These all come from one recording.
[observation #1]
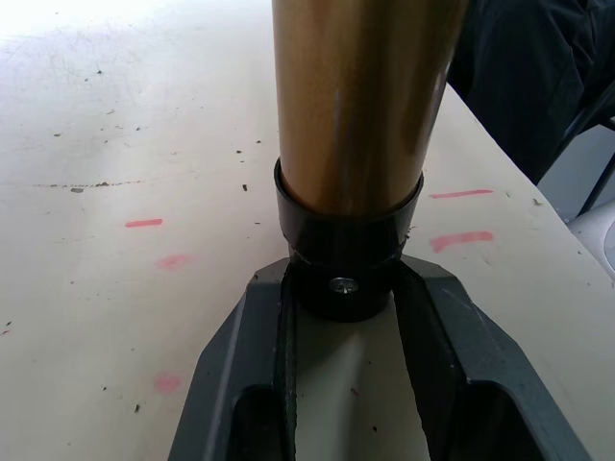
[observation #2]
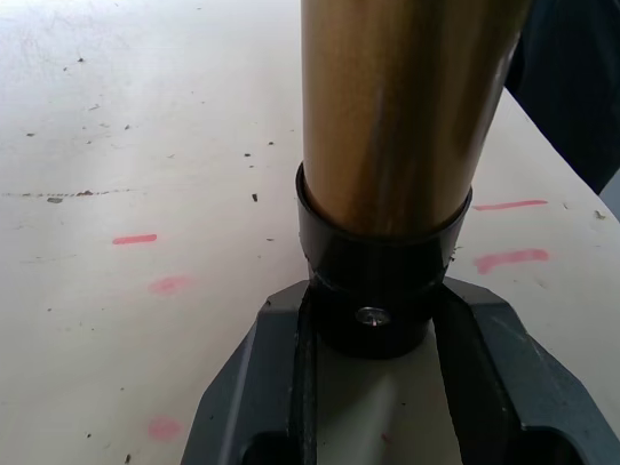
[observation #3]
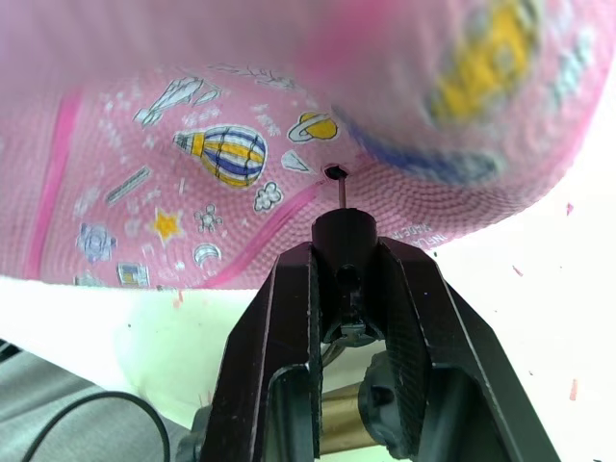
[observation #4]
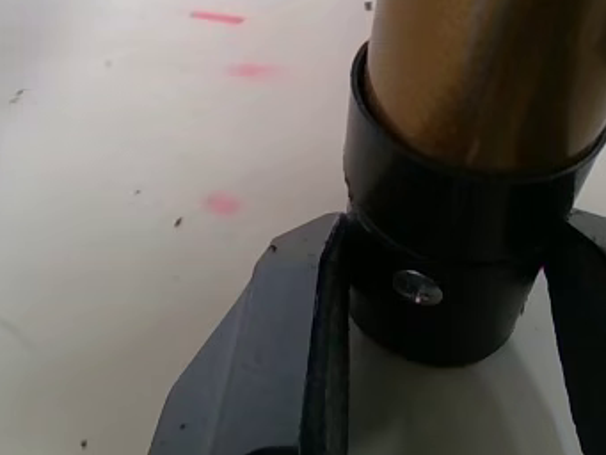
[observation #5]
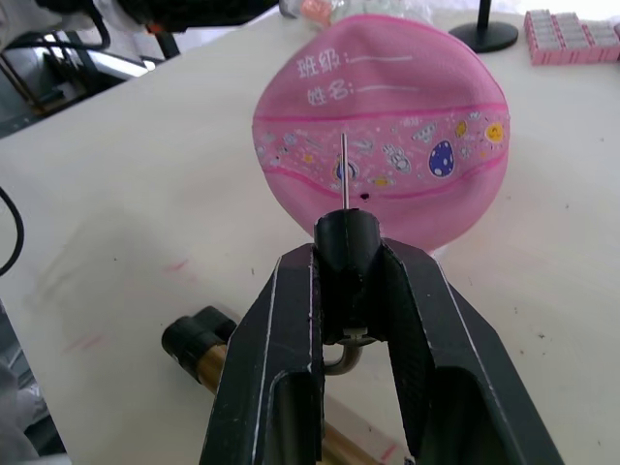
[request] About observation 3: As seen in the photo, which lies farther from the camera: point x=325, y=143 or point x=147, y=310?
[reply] Point x=147, y=310
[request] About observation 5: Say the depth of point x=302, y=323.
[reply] Roughly 6.5 centimeters
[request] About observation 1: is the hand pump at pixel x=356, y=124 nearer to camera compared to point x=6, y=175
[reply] Yep
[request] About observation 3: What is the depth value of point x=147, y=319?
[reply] Roughly 31.6 centimeters
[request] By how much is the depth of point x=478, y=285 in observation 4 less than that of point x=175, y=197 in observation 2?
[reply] 5.2 centimeters
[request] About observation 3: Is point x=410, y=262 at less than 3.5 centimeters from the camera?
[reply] Nope
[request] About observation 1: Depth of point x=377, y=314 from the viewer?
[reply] Roughly 10.1 centimeters
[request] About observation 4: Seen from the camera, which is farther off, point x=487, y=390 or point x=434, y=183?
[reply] Point x=487, y=390
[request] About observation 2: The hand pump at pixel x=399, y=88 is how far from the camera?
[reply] Roughly 5.6 centimeters
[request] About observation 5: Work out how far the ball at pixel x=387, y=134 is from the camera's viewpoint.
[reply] Roughly 26.6 centimeters
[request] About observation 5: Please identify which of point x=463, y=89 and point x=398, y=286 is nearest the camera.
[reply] Point x=398, y=286
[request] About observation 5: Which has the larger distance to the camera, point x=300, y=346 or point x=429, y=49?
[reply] Point x=429, y=49
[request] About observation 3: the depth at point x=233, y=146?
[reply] Roughly 11.7 centimeters
